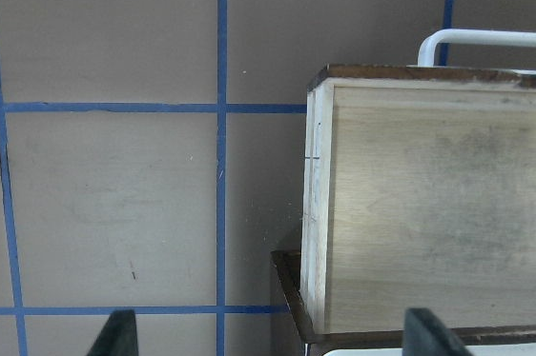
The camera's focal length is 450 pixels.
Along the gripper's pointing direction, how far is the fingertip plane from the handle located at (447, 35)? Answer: Around 21.2 cm forward.
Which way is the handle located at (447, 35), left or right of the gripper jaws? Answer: Looks like right.
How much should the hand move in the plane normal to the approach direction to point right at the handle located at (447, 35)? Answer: Move the gripper 14.3 cm right and 12.8 cm up.
